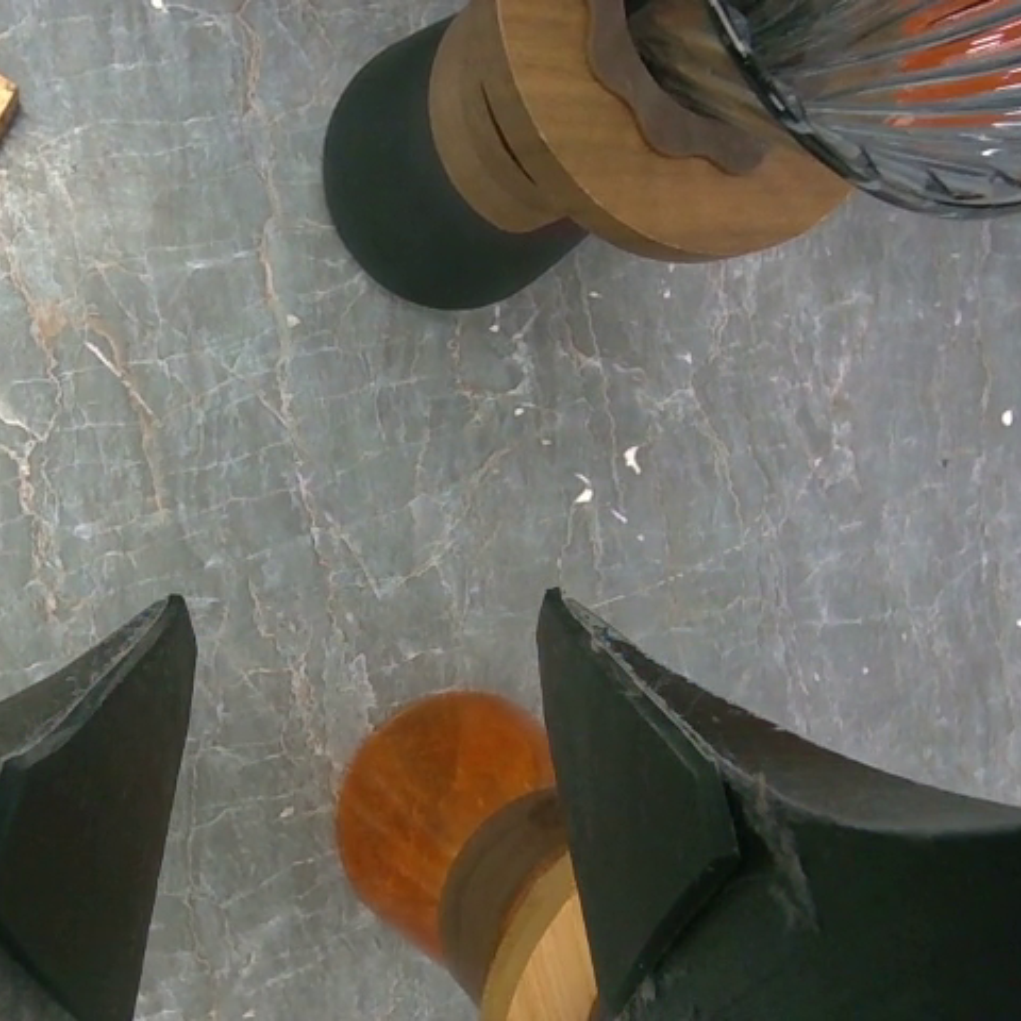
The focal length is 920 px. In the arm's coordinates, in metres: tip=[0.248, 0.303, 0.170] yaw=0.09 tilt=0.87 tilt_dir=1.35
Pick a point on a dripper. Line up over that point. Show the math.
Dripper: at (796, 107)
Going straight down, the gripper lands at: (198, 532)
Offset right in the picture: about 0.053 m
Offset up in the picture: about 0.076 m
Picture right, in the arm's axes = (cos(yaw), sin(yaw)) = (cos(0.09), sin(0.09)) = (0.996, 0.090)
Picture up, in the arm's axes = (-sin(yaw), cos(yaw)) = (-0.090, 0.996)
Move = offset right * picture right + offset up * picture up = 0.053 * (0.996, 0.090) + 0.076 * (-0.090, 0.996) = (0.046, 0.080) m
Goal = tip + move = (0.248, 0.303) + (0.046, 0.080) = (0.294, 0.383) m
Distance to move = sqrt(0.046^2 + 0.080^2) = 0.092 m
Lined up already (within 0.02 m)? 0.092 >= 0.02, so no
